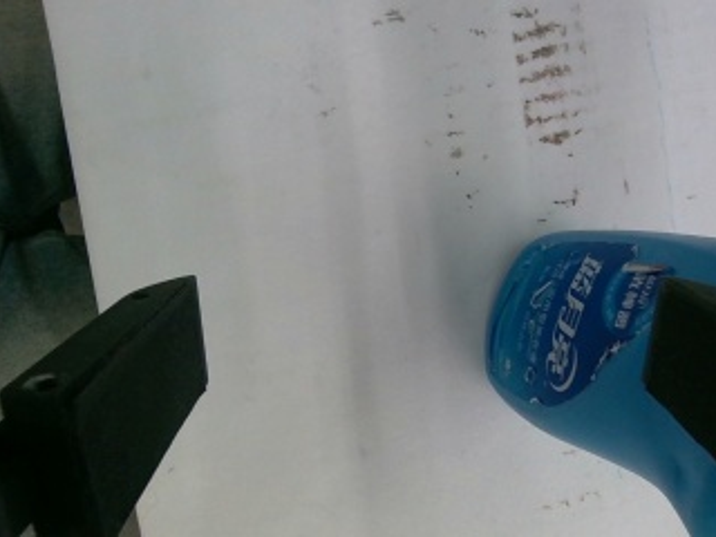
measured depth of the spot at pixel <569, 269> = 7 inches.
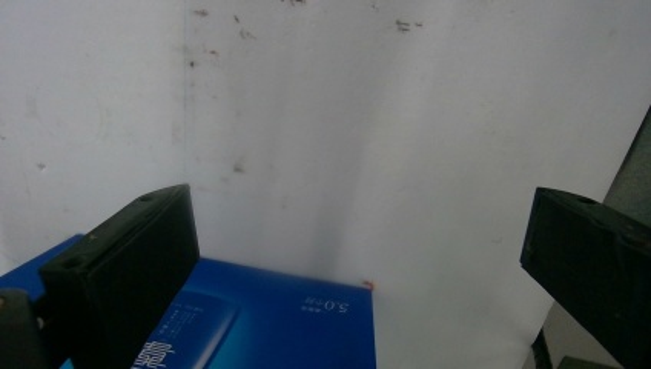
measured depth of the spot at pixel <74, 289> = 2 inches.
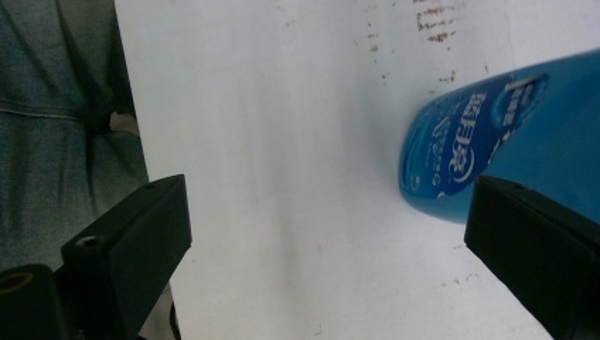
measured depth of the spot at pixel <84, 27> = 13 inches.
